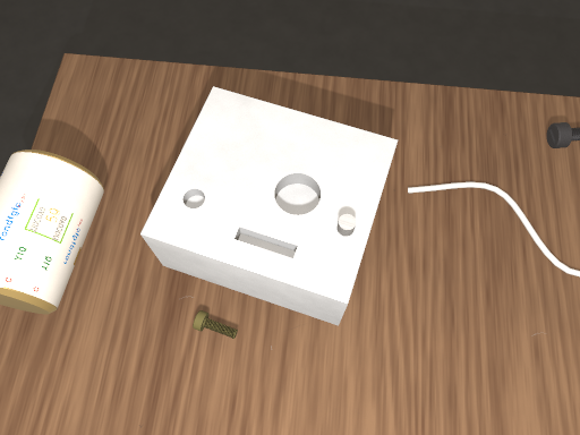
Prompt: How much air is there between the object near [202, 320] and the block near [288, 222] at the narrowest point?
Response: 2.5 centimetres

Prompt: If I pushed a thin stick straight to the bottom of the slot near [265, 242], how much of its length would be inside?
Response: 1.3 centimetres

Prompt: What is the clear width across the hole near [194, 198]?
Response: 1.6 centimetres

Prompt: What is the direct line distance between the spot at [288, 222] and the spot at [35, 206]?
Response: 18.3 centimetres

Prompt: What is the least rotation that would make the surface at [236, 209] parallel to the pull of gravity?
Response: 90 degrees

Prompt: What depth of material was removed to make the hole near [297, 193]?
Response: 1.7 centimetres

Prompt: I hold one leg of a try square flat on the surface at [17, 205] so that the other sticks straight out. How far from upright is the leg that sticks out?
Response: 4 degrees

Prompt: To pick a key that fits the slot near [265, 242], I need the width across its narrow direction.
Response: 1.0 centimetres

